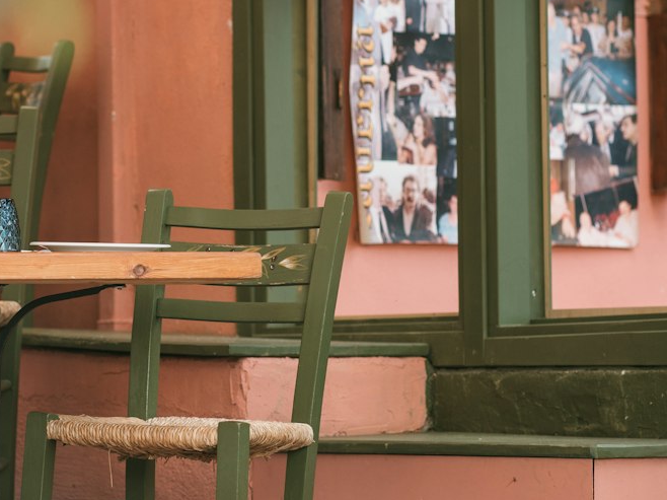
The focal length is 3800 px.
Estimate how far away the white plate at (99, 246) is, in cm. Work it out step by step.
Endpoints: (29, 246), (171, 247)
Actual span ≈ 24.4 cm
Span in pixels = √((171 - 29)² + (247 - 246)²) = 142 px
Distance from the camera = focal length · actual span / span in pixels = 3800 · 24.4 / 142 = 653.0 cm
